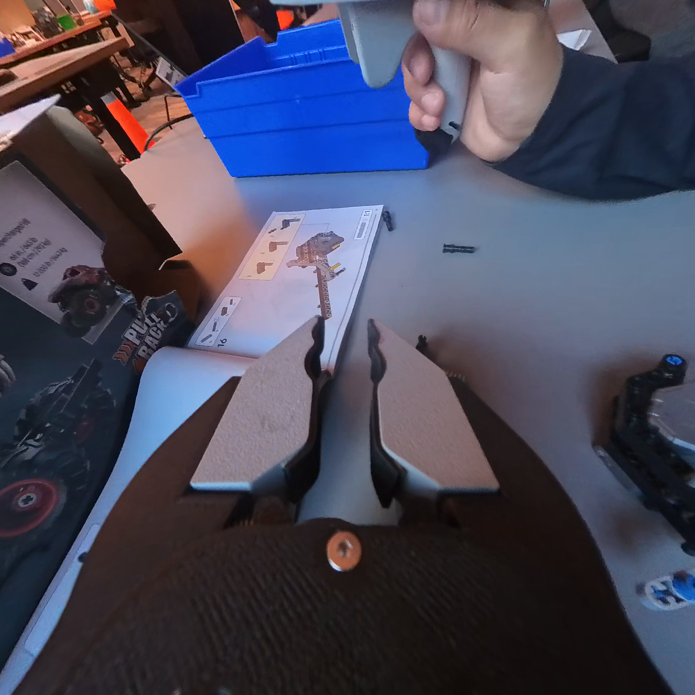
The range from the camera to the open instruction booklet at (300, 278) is 25.9 cm.
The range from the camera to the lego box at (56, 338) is 15.5 cm.
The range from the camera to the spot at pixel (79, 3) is 387.9 cm.
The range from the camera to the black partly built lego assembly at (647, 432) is 12.1 cm.
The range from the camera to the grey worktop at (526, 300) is 20.4 cm.
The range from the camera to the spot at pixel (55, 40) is 282.0 cm.
